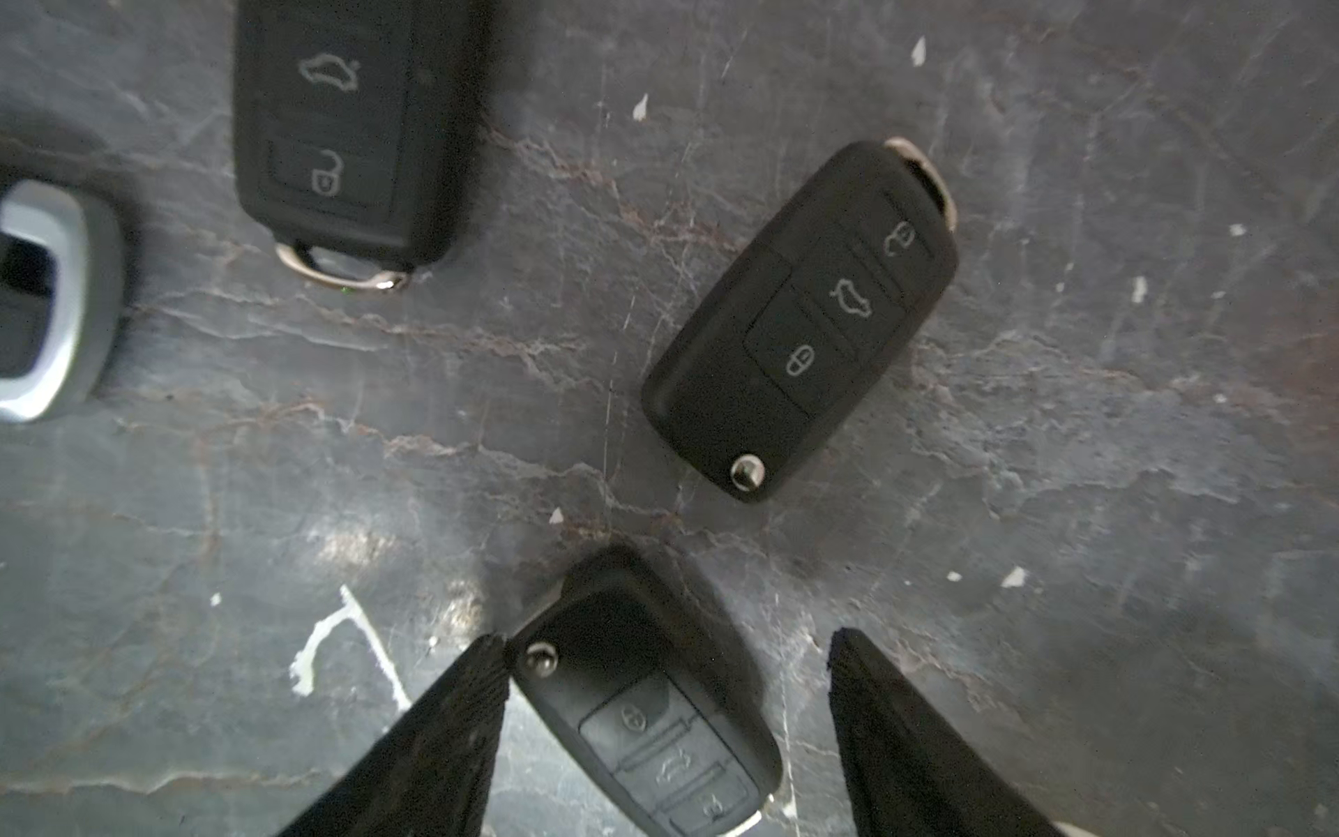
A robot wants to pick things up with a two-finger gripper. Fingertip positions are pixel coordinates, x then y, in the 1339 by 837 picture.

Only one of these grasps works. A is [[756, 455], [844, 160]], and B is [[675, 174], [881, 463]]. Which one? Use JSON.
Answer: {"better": "B", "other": "too_narrow"}

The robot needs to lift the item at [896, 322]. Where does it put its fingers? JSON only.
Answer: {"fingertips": [[695, 206], [891, 410]]}

